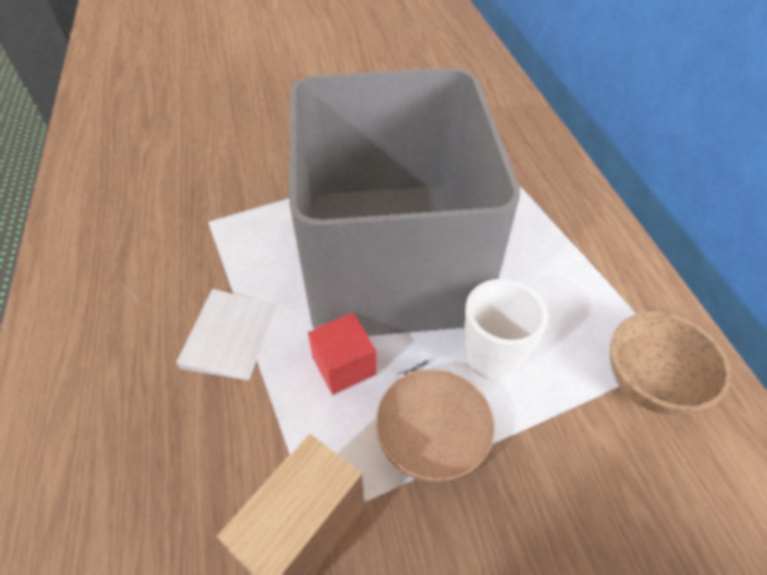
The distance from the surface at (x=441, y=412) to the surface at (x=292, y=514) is 6.4 inches.
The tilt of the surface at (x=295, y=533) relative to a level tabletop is 0°.
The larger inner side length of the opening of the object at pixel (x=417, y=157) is 7.7 inches.
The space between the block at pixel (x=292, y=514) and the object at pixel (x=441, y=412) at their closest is 1.3 inches.
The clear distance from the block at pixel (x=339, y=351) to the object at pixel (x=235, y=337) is 2.0 inches.
